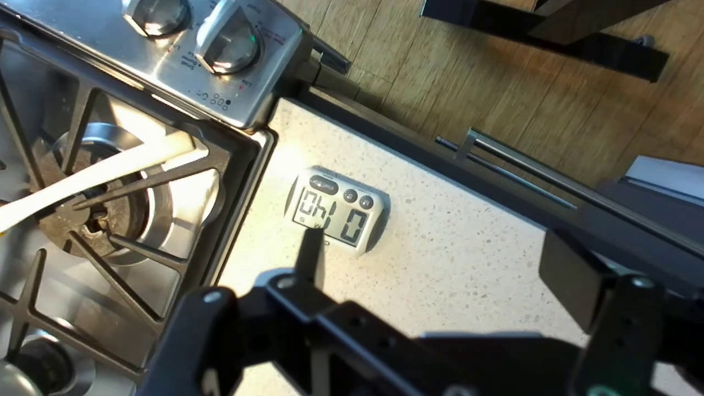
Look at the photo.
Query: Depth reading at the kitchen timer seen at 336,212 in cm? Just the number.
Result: 35.1
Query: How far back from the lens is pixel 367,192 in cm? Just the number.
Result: 34.7
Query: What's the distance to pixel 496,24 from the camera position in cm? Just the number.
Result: 105.9
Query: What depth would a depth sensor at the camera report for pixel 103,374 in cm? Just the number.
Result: 46.8
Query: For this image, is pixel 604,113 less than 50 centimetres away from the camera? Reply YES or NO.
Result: NO.
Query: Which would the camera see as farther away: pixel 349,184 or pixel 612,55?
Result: pixel 612,55
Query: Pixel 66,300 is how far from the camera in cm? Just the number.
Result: 45.9
